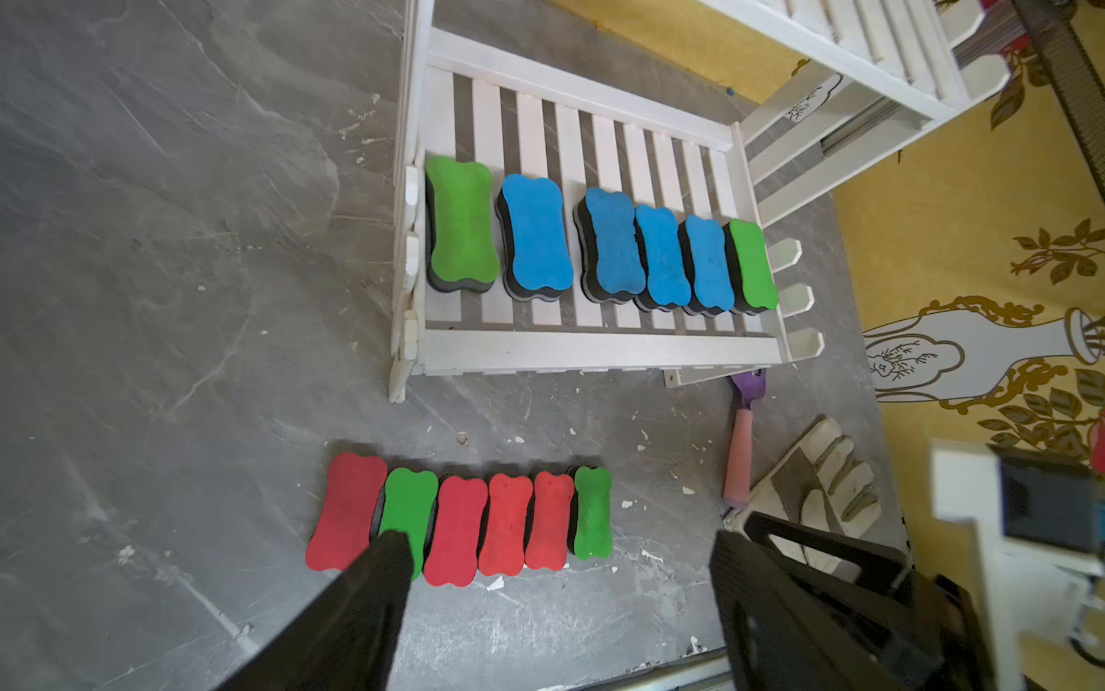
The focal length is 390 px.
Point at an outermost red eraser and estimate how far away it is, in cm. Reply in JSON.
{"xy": [339, 540], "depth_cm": 26.7}
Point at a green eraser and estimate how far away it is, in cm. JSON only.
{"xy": [593, 478], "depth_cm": 35.2}
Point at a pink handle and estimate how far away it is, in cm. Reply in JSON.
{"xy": [738, 471], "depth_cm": 42.6}
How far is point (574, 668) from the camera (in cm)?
32.4
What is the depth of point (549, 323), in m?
0.243
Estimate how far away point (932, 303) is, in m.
0.610
